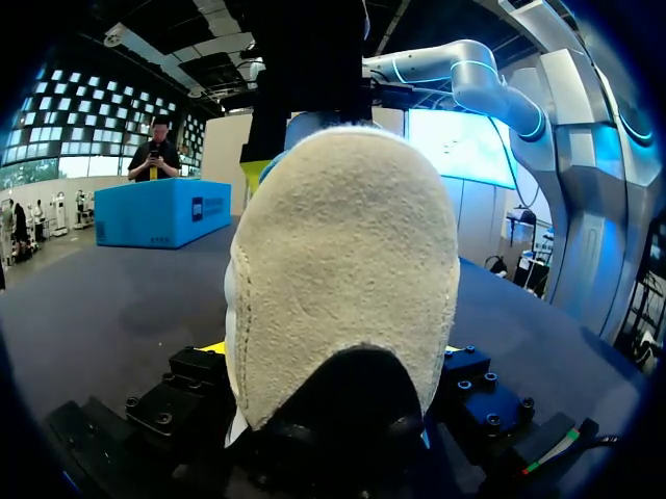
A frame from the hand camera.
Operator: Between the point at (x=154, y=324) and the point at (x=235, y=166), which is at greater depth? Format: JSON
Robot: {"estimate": "point at (x=235, y=166)"}
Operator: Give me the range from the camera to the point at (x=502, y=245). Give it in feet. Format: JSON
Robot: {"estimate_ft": 7.3}
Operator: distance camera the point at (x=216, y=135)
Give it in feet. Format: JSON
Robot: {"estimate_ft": 7.2}
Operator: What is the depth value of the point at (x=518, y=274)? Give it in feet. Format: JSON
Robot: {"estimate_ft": 5.8}
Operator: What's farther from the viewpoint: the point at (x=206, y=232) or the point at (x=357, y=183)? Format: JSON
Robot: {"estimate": "point at (x=206, y=232)"}
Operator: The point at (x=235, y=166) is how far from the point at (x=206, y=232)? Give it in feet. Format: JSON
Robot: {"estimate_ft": 7.2}
